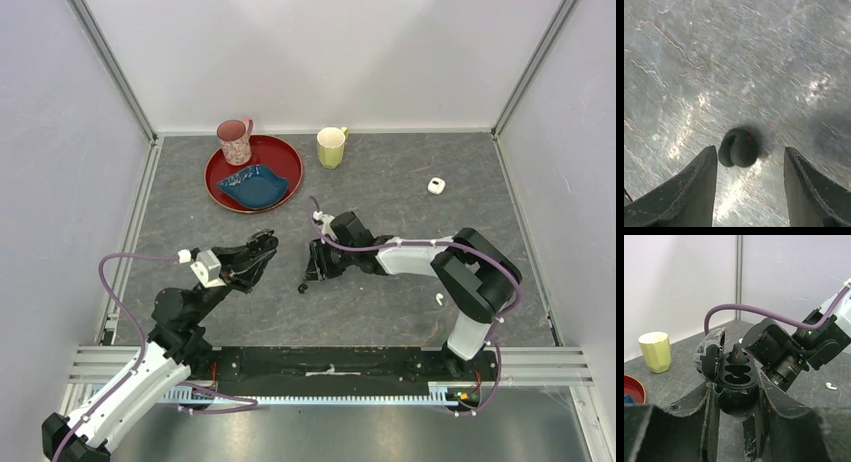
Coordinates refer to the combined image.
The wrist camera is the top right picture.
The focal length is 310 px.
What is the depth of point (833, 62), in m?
0.138
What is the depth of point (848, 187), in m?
0.146
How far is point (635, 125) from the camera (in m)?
0.252
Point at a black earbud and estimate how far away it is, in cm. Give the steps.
Position in the image: (738, 148)
Opposite edges: (738, 127), (738, 166)
Apparent span = 166 - 127 = 39 px
Real span ≈ 2.2 cm
Depth = focal length * real span / apparent span = 310 * 2.2 / 39 = 17.5 cm
